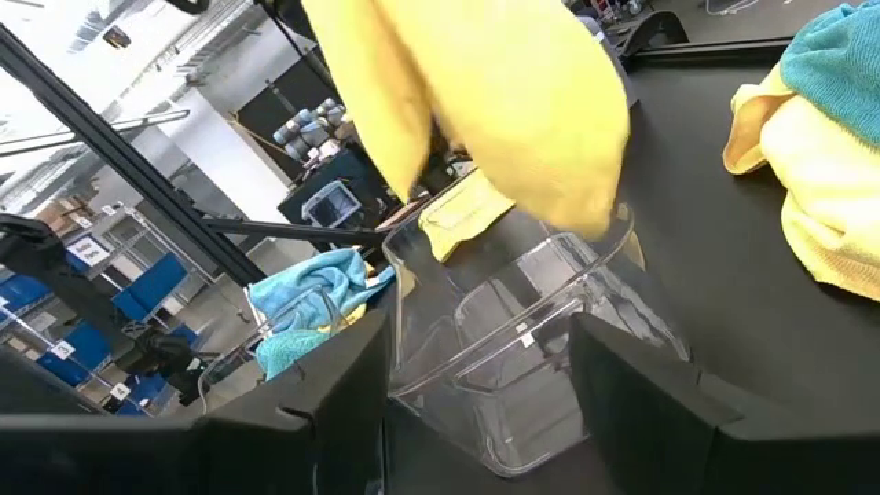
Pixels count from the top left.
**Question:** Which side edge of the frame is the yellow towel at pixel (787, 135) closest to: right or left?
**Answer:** right

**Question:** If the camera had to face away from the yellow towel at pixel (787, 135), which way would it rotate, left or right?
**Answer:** left

